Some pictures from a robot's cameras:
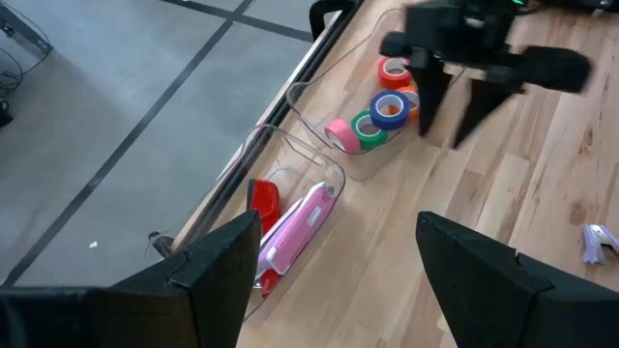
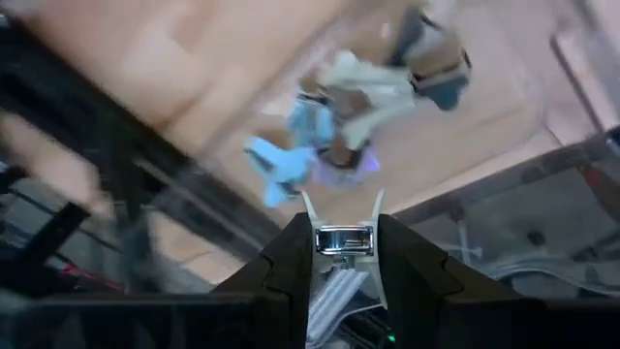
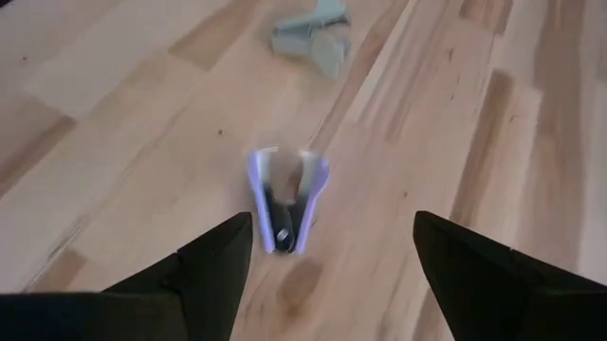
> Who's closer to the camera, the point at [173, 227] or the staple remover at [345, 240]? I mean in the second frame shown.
staple remover at [345, 240]
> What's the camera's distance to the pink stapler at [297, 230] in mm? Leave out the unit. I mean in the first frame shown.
392
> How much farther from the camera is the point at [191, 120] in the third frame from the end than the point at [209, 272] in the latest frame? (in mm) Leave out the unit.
1738
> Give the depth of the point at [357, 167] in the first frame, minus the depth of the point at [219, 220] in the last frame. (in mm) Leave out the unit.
346
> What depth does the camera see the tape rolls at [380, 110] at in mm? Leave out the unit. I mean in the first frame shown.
500
